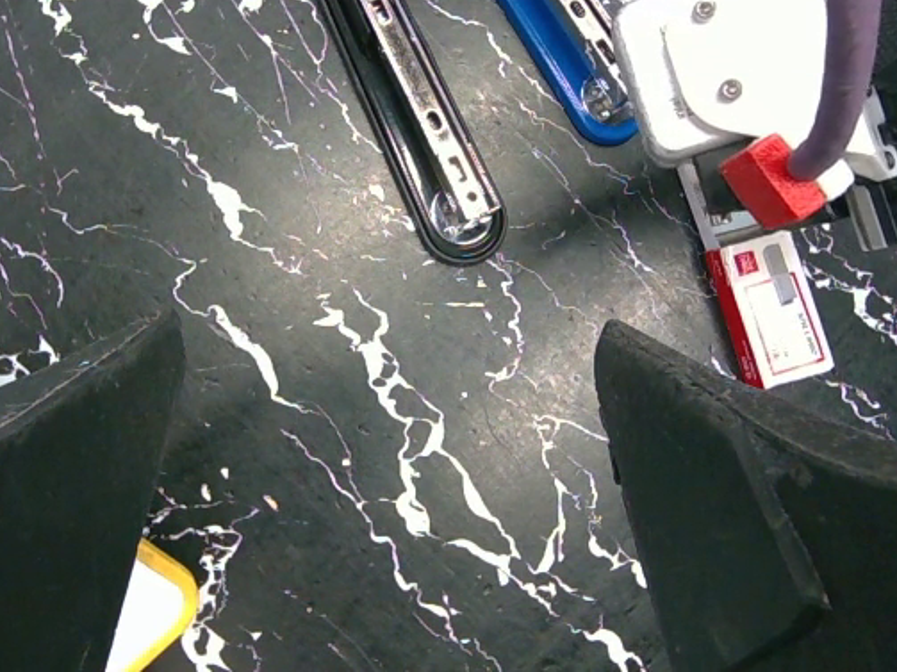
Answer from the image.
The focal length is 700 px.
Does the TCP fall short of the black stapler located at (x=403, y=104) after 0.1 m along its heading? Yes.
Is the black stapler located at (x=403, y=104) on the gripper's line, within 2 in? No.
